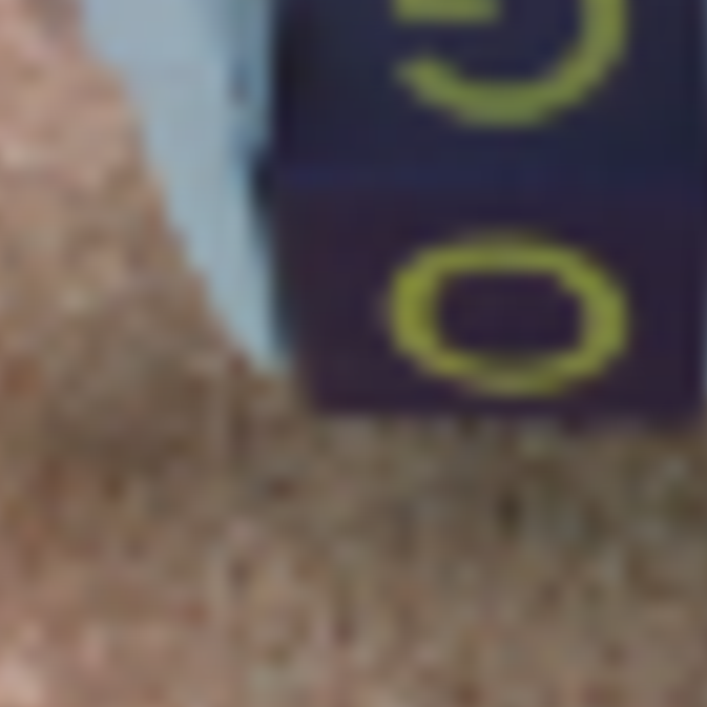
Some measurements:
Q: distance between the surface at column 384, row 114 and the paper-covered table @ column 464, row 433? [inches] Not in the image.
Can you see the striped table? No.
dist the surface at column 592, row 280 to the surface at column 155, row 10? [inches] 1.7
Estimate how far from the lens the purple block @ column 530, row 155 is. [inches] 6.6
